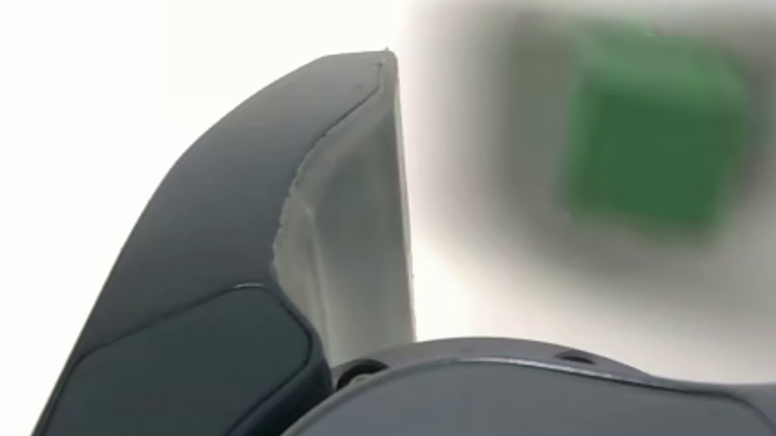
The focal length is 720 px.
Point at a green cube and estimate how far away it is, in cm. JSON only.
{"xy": [660, 101], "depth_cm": 18.2}
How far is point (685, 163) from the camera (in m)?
0.187
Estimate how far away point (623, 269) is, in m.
0.239
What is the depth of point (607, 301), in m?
0.246
